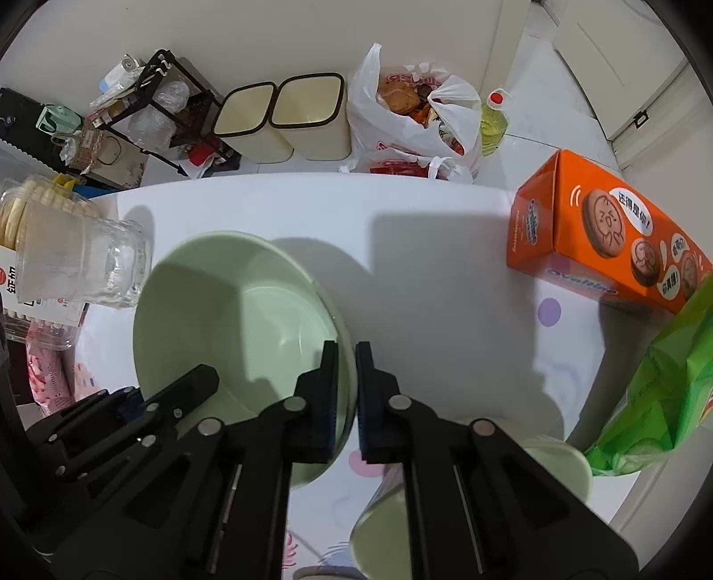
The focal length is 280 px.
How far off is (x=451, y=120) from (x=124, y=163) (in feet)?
5.008

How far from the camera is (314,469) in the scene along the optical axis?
8.7 cm

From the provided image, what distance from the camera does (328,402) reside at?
0.262 feet

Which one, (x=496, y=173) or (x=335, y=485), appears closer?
(x=335, y=485)

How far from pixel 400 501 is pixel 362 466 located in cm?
6.9

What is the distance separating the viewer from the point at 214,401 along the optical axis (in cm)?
13.7

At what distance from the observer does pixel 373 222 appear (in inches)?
5.85

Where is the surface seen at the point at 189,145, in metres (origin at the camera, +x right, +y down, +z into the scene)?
(-0.651, -0.563, 0.911)

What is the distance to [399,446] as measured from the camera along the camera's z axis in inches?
2.55

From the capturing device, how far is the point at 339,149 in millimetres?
817

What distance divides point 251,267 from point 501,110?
841 mm

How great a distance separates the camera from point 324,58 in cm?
59.2

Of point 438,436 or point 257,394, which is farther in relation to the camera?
point 257,394

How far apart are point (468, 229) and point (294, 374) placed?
12.5cm

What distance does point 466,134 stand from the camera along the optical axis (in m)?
0.493

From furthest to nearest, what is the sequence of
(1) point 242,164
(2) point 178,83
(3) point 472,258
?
(1) point 242,164
(2) point 178,83
(3) point 472,258

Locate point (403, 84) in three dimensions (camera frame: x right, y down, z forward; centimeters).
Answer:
(17.2, -57.7, 64.7)
